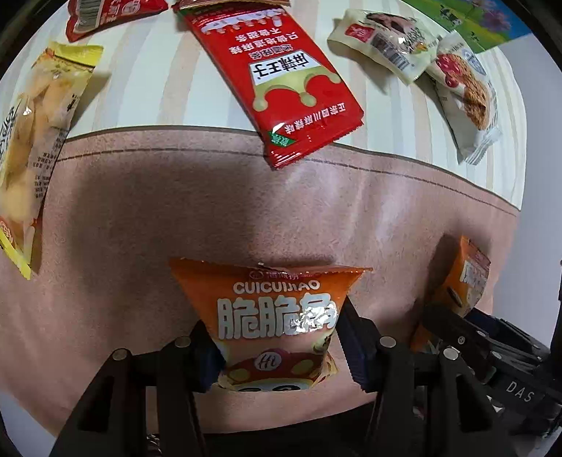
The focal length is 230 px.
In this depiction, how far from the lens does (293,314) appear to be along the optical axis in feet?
0.254

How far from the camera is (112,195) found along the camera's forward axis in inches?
3.32

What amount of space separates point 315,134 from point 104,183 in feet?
0.341

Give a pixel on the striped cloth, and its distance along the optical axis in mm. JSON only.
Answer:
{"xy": [165, 83], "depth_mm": 81}

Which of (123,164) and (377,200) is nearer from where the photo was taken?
(123,164)

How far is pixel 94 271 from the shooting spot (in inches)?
3.35

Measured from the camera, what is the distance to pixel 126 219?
0.290 ft

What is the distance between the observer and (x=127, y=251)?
90 mm

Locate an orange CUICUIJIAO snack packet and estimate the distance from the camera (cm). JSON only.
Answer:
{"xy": [275, 316], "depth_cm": 7.6}

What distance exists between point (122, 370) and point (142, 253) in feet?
0.188

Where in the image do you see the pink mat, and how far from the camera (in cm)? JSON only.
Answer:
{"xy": [172, 218], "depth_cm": 9.5}

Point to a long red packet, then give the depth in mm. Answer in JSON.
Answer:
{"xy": [278, 83], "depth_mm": 88}

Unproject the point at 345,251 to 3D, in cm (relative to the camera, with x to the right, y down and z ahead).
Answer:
(3.6, 1.2, 12.1)

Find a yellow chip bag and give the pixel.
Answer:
(34, 145)

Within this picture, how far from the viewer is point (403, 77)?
3.80 inches

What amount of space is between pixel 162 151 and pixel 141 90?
3.6 cm

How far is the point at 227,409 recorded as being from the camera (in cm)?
12.6

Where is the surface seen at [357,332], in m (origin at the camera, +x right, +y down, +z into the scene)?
(0.031, 0.042, 0.081)

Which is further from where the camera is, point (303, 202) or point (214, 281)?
point (303, 202)

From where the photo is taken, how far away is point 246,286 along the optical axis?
0.078 m

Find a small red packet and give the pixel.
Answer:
[107,10]

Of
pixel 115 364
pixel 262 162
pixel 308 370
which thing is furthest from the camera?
pixel 262 162

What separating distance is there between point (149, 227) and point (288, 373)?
0.091 m
